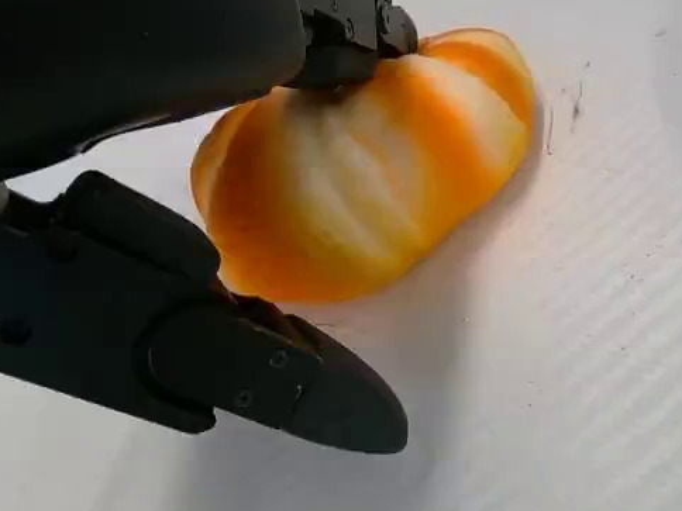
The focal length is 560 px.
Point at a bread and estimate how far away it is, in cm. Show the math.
Position in the image: (369, 163)
Edges: (348, 91), (409, 270)
Apparent size = √((409 − 348)² + (270 − 91)²) = 189 px
Actual size ≈ 5.1 cm
Depth = focal length × actual size / apparent size = 560 × 5.1 / 189 = 15.1 cm
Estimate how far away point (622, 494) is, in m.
0.102
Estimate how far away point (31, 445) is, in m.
0.197
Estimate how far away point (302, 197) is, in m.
0.142
